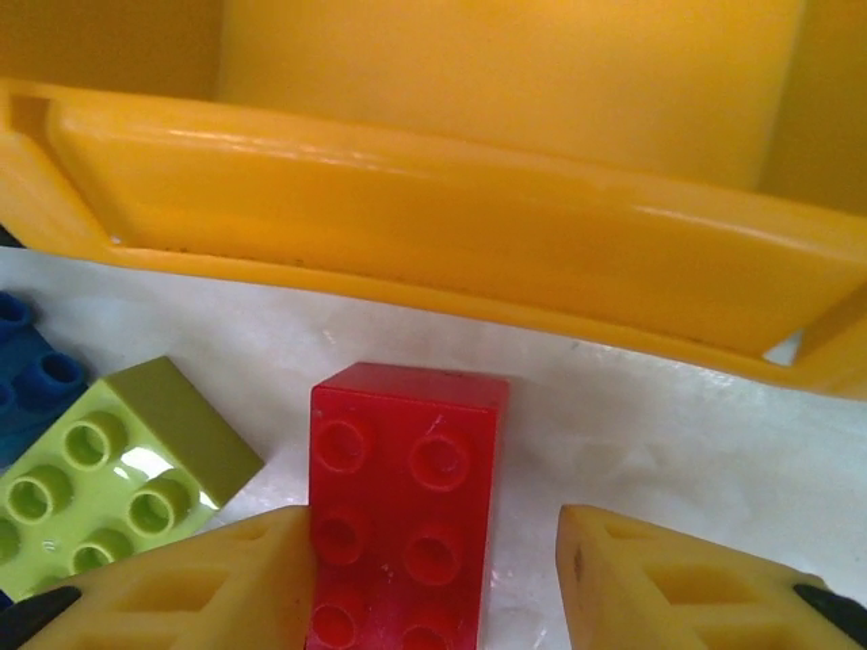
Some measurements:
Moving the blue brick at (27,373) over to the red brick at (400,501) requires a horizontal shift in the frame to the right.
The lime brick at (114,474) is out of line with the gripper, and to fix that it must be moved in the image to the right.
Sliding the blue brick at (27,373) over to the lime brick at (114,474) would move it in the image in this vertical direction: down.
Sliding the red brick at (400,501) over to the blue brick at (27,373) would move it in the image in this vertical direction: up.
